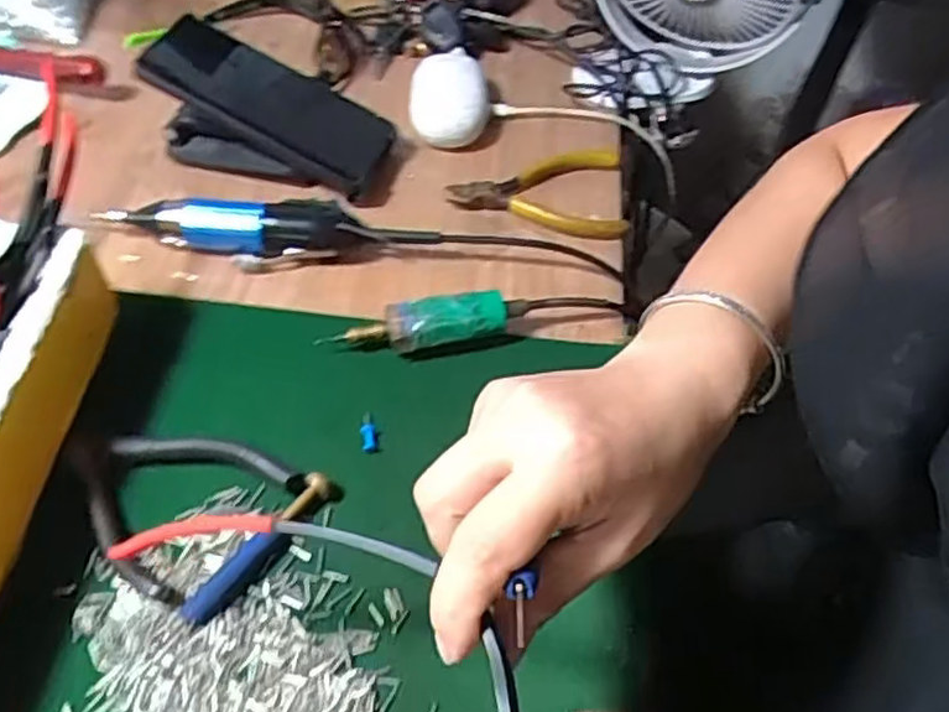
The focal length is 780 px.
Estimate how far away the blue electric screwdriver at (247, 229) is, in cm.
49.8
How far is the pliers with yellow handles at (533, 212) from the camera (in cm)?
53.8
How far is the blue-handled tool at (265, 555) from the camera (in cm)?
36.3
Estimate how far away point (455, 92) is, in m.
0.574
